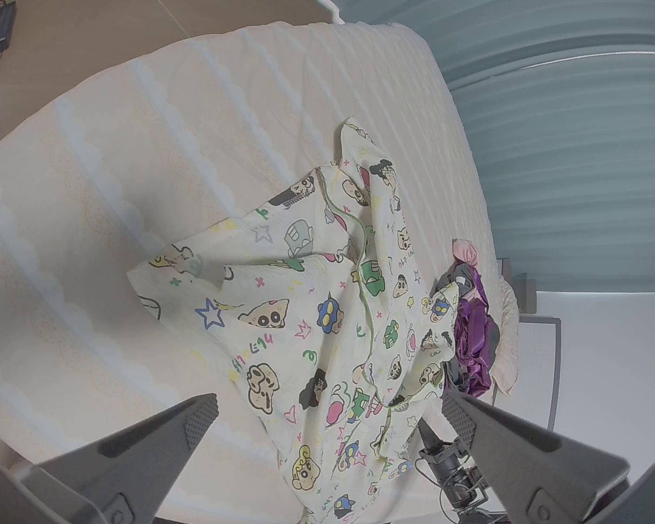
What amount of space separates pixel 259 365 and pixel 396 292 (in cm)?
25.7

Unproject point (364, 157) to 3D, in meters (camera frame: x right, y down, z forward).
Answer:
(0.052, -0.148, 0.326)

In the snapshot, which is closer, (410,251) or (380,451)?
(380,451)

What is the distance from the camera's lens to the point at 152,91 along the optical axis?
0.154 metres

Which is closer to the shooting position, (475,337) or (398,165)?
(398,165)

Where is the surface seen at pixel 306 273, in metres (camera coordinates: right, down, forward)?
(-0.020, 0.011, 0.228)

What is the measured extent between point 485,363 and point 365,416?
389 mm

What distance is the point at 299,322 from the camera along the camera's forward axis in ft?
0.772

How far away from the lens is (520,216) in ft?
4.469

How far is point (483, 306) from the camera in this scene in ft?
1.794

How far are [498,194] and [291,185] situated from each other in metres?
1.646

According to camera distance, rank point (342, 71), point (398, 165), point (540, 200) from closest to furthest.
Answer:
point (342, 71), point (398, 165), point (540, 200)

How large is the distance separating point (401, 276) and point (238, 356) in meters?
0.297

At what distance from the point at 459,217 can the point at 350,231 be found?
22.18 inches

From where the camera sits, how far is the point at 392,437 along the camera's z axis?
1.111ft

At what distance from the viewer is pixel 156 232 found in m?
0.158

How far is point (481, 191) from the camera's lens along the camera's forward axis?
108.2 centimetres

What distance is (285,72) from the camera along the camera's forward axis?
0.851ft

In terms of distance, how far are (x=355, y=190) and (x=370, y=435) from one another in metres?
0.363

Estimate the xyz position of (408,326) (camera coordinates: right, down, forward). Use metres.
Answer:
(0.147, 0.117, 0.414)

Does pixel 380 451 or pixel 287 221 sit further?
pixel 380 451

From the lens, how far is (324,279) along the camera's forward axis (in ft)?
0.840

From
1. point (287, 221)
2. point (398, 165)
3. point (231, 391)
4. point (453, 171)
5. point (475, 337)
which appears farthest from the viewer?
point (453, 171)
